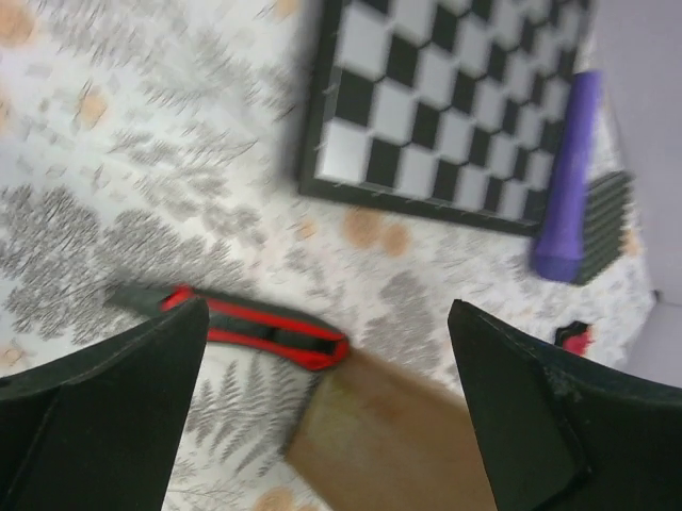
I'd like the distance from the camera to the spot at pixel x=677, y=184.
About 61.7 cm from the camera.
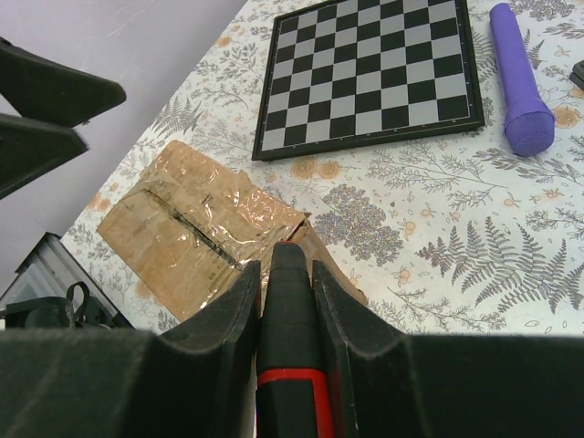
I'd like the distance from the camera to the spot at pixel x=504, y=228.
About 38.7 cm from the camera.
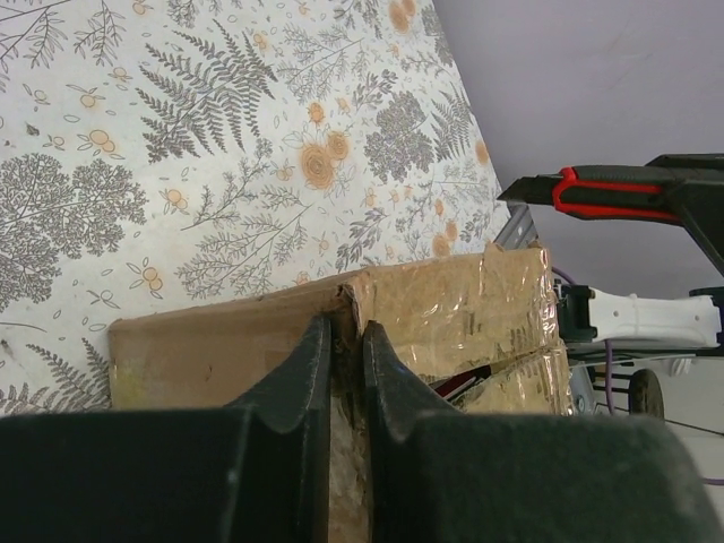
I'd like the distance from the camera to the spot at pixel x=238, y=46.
About 38.0 cm from the camera.
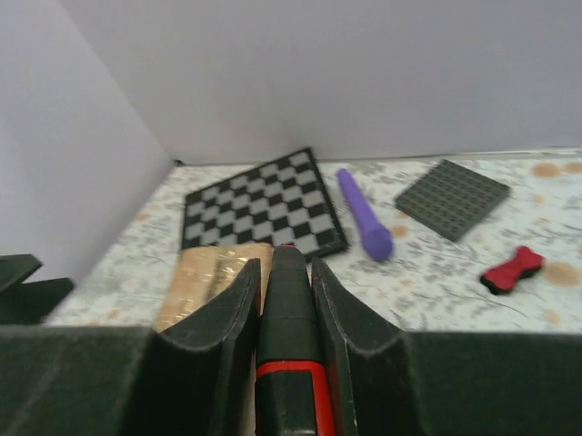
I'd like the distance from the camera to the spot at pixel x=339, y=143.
About 77.0 cm from the camera.
